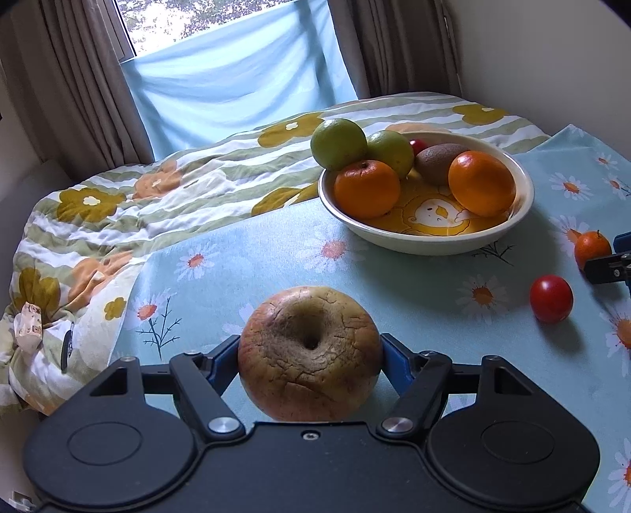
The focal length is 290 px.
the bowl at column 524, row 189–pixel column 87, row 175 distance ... 1.78 meters
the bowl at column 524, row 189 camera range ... 0.20 meters
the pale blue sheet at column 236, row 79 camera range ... 1.24 meters
